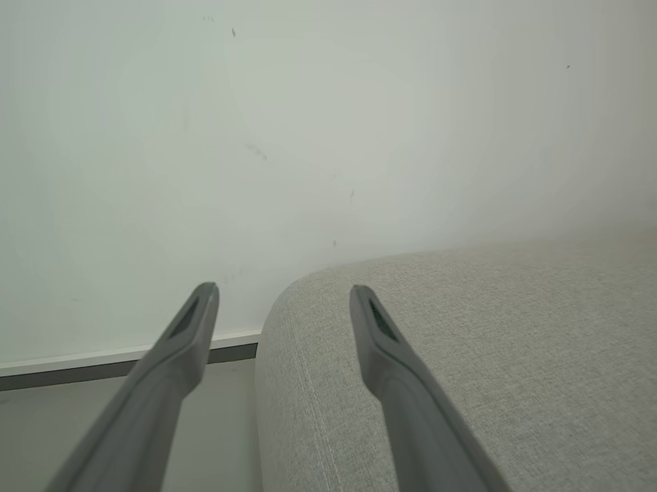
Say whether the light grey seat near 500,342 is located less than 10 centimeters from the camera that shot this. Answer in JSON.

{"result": false}

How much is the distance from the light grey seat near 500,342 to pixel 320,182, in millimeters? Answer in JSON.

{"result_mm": 401}

